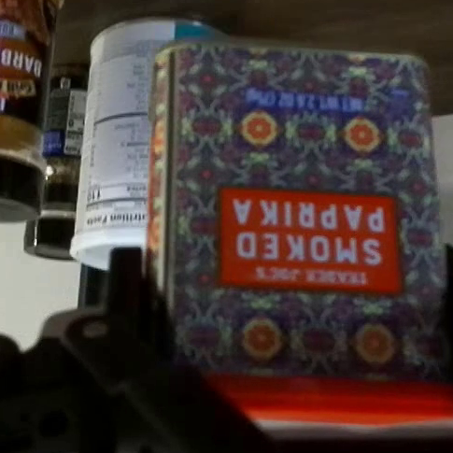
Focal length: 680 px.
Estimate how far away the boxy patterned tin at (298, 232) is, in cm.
14.0
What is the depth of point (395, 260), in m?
0.134
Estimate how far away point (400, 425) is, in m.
0.127
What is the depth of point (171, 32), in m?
0.408
